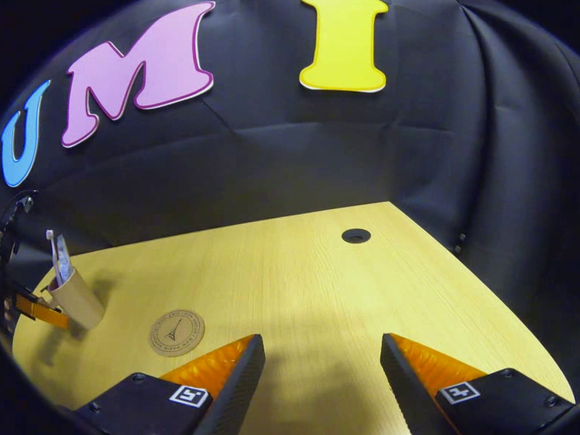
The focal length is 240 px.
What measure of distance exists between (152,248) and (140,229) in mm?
68

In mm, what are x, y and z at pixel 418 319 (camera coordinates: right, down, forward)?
(145, 132, 215)

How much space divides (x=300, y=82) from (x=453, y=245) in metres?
0.576

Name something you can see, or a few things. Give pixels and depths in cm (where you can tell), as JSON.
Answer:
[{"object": "cup", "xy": [76, 301]}, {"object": "coaster", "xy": [176, 332], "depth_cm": 24.9}]

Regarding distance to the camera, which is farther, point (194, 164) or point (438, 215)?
point (438, 215)

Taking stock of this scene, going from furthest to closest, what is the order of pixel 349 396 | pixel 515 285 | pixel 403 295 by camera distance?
pixel 515 285
pixel 403 295
pixel 349 396

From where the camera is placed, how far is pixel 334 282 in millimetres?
310

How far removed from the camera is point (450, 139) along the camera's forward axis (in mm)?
415

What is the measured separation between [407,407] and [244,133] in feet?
1.512

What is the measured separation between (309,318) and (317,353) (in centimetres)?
5.5

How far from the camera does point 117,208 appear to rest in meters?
0.447

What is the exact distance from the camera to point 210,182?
0.458 metres

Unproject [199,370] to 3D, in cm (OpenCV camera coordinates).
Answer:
(-5.0, 8.7, 9.0)

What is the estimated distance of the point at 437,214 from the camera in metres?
0.502

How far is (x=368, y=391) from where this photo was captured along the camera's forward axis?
148 mm

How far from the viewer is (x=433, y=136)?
1.377ft

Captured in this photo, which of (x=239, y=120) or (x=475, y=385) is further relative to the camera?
(x=239, y=120)

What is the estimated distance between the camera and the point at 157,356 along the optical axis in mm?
208
